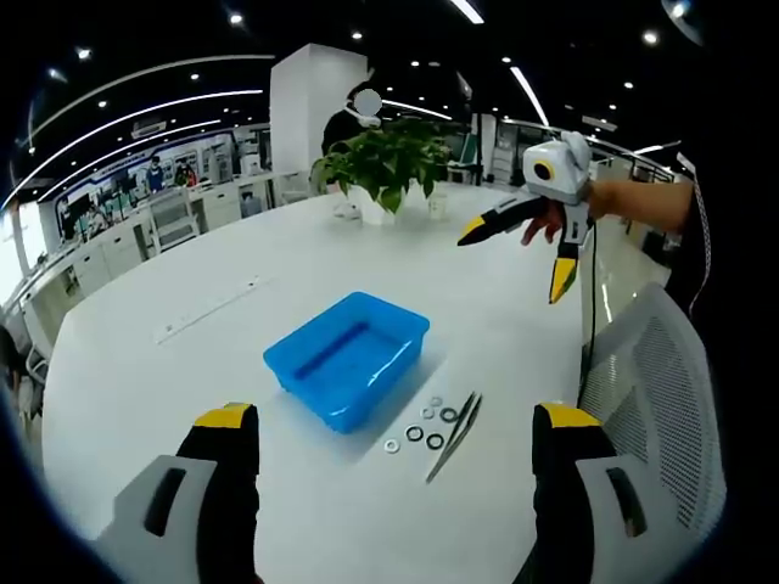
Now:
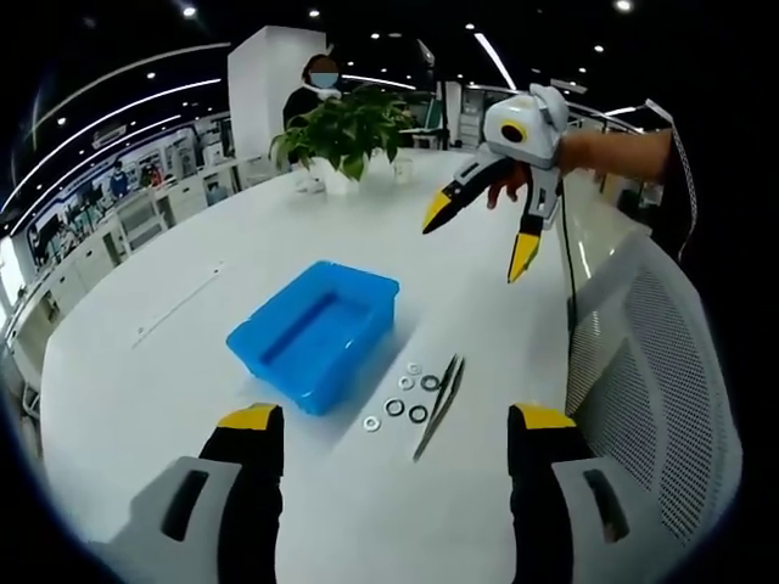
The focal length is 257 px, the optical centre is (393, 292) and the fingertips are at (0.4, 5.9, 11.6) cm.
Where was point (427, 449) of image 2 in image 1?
[440, 473]
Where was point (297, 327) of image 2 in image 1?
[330, 351]
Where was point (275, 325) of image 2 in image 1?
[310, 346]
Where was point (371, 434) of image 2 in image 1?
[391, 456]
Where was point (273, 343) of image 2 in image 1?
[307, 362]
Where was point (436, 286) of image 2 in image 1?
[462, 325]
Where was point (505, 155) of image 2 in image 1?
[541, 194]
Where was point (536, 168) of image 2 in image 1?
[568, 206]
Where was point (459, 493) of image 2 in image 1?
[466, 514]
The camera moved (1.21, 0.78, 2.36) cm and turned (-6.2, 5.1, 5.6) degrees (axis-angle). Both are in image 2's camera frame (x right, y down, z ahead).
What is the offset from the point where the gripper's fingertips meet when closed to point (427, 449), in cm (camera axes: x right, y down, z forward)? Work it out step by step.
Same point in image 1: (440, 473)
Lens distortion: too large to triangulate
Depth by eye ≈ 18.8 cm
Right of the camera ≈ 2.9 cm
Down from the camera ≈ 13.4 cm
From the fingertips = (right, down, depth) - fingertips = (2.9, 13.4, 18.8) - (0.4, 5.9, 11.6) = (2.5, 7.5, 7.2) cm
If I closed now, would that point be between the fingertips? no
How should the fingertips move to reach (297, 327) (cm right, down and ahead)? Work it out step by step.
Same point in image 1: (330, 351)
Lens distortion: too large to triangulate
Depth by eye ≈ 29.9 cm
Right of the camera ≈ -11.8 cm
Down from the camera ≈ 4.3 cm
From the fingertips = (right, down, depth) - fingertips = (-11.8, 4.3, 29.9) - (0.4, 5.9, 11.6) = (-12.2, -1.6, 18.3) cm
If I closed now, would that point be between the fingertips? no
